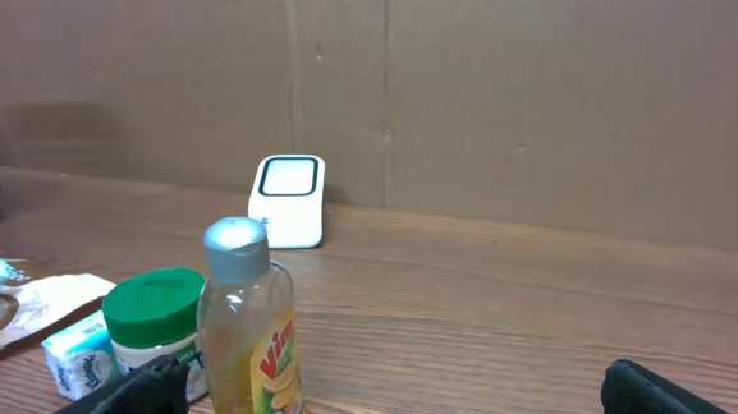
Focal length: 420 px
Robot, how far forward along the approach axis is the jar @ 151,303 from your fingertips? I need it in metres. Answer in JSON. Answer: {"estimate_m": 0.159}
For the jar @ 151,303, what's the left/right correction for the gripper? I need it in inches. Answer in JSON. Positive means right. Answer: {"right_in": -6.8}
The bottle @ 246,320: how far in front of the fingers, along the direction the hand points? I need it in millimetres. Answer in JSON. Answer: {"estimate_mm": 101}
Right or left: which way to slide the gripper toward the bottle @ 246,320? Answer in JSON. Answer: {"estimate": "left"}
